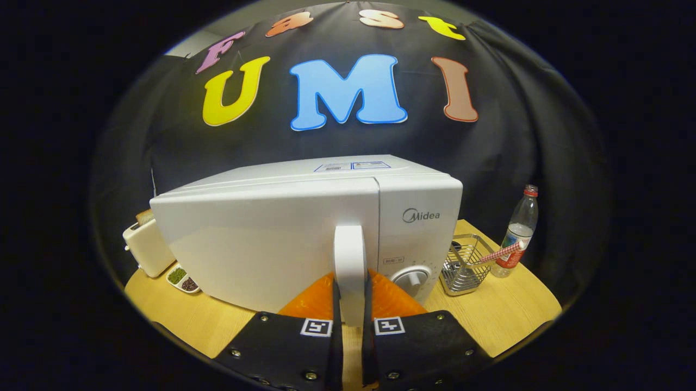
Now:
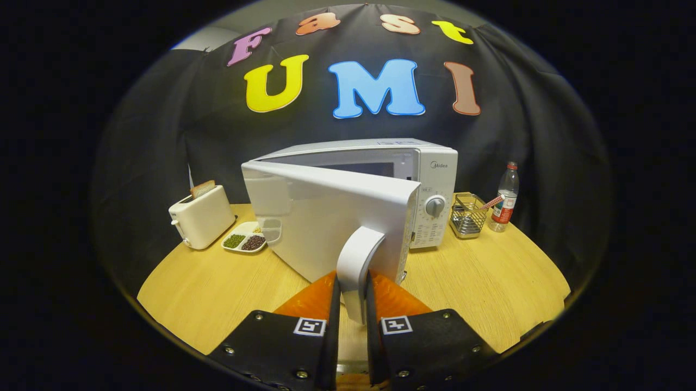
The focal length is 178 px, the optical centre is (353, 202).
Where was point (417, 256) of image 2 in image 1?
hidden
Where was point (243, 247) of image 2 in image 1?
[182, 286]
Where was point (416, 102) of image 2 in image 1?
[396, 106]
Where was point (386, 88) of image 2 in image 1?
[357, 90]
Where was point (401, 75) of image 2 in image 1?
[376, 72]
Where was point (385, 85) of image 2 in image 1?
[355, 86]
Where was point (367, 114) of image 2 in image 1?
[332, 124]
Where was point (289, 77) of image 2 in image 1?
[245, 83]
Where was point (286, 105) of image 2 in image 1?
[238, 116]
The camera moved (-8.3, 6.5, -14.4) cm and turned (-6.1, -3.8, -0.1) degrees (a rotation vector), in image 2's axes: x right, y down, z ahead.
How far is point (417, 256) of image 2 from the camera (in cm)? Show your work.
Match in image 1: hidden, so can't triangulate
Estimated depth ≈ 35.2 cm
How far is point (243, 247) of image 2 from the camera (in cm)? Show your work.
Match in image 1: (182, 286)
Lens distortion: too large to triangulate
Estimated depth ≈ 40.5 cm
